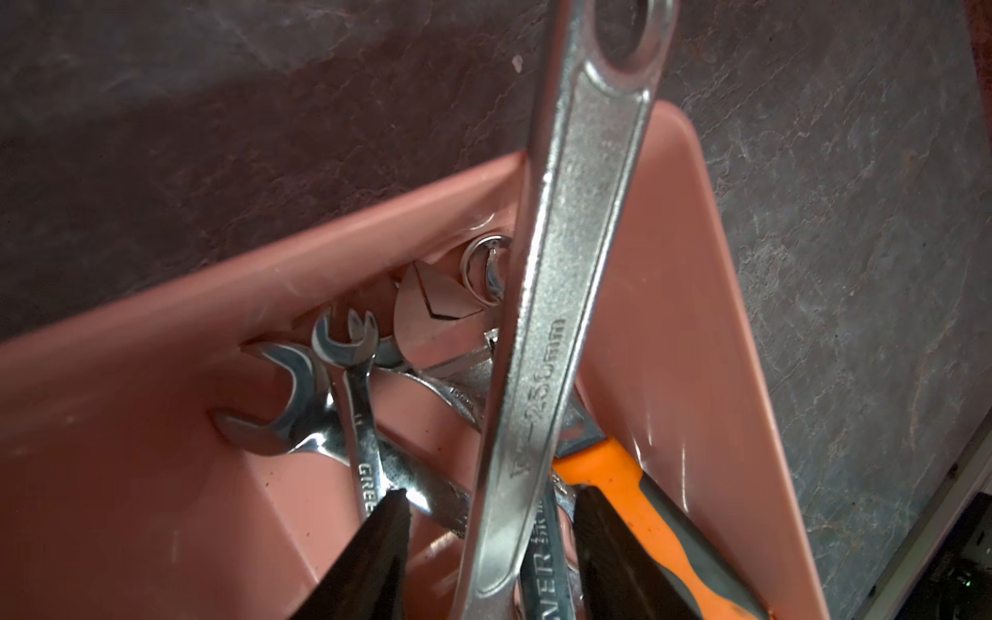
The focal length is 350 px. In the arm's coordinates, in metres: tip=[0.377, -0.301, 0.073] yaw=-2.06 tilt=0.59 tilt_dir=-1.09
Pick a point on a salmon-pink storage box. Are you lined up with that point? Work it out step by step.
Salmon-pink storage box: pixel (239, 528)
Where the gripper would land: (486, 494)
Error right in the picture ≈ -0.071 m
Error up in the picture ≈ -0.016 m
Picture right, in the arm's axes = (cos(yaw), sin(yaw)) = (cos(-2.06), sin(-2.06)) = (-0.470, -0.883)
Picture up, in the arm's axes = (-sin(yaw), cos(yaw)) = (0.883, -0.470)
Move = error right × picture right + error up × picture up = -0.071 × (-0.470, -0.883) + (-0.016) × (0.883, -0.470) = (0.019, 0.070) m
New position = tip + move = (0.377, -0.301) + (0.019, 0.070) = (0.396, -0.231) m
Length of the move = √(0.019² + 0.070²) = 0.073 m
Lined up (within 0.02 m)? 0.073 ≥ 0.02, so no
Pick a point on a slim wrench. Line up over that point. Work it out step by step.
Slim wrench: pixel (594, 102)
Where the gripper would land: (486, 494)
Error right in the picture ≈ 0.006 m
Error up in the picture ≈ 0.086 m
Picture right, in the arm's axes = (cos(yaw), sin(yaw)) = (cos(-2.06), sin(-2.06)) = (-0.470, -0.883)
Picture up, in the arm's axes = (-sin(yaw), cos(yaw)) = (0.883, -0.470)
Move = error right × picture right + error up × picture up = 0.006 × (-0.470, -0.883) + 0.086 × (0.883, -0.470) = (0.073, -0.046) m
New position = tip + move = (0.377, -0.301) + (0.073, -0.046) = (0.450, -0.347) m
Length of the move = √(0.073² + (-0.046)²) = 0.086 m
Already lined up (within 0.02 m)? 0.086 ≥ 0.02, so no
